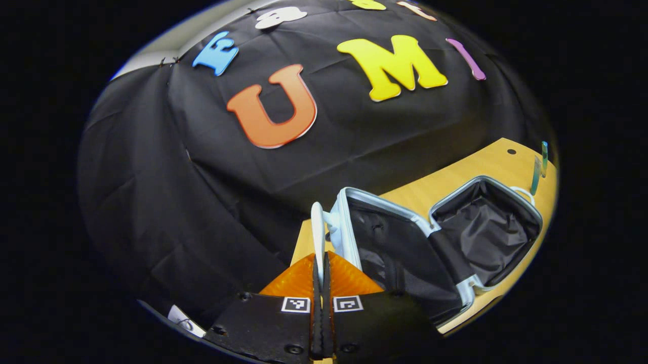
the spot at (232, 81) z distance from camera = 429 mm.
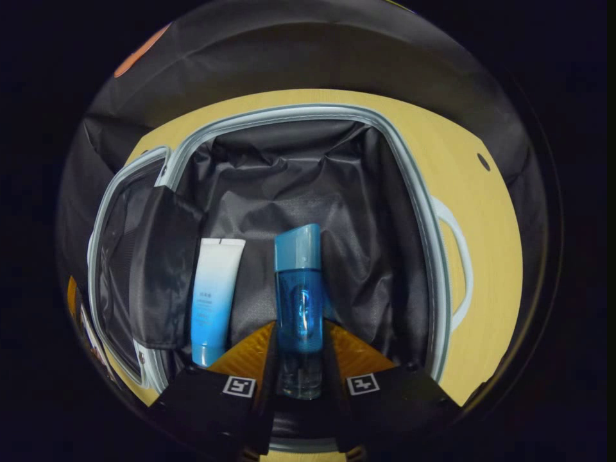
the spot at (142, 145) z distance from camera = 351 mm.
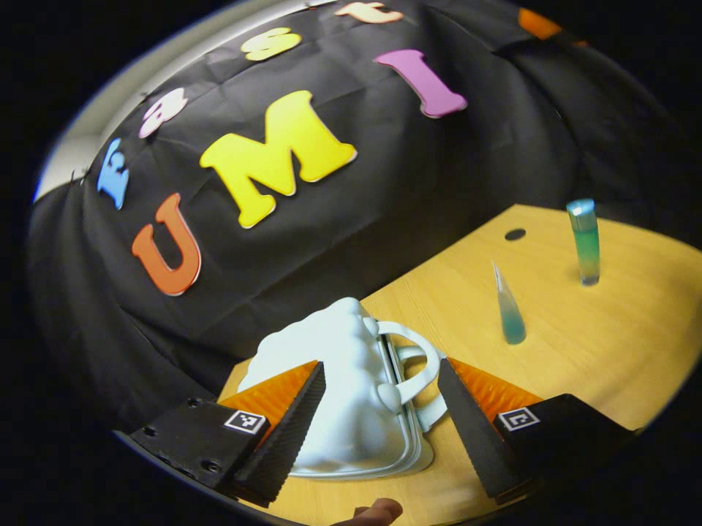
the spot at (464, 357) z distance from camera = 272 mm.
